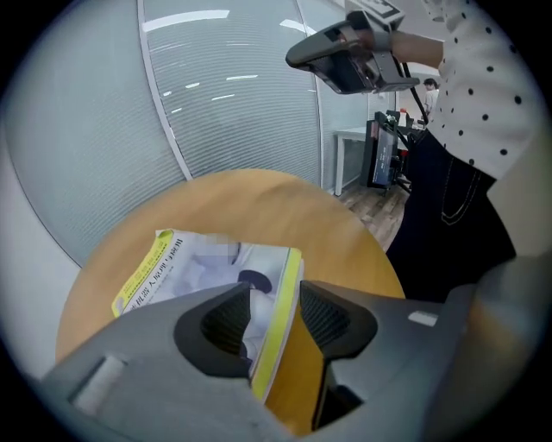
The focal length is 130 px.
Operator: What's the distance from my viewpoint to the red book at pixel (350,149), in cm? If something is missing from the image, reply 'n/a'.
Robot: n/a
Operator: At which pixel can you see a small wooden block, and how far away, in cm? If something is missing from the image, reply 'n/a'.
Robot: n/a
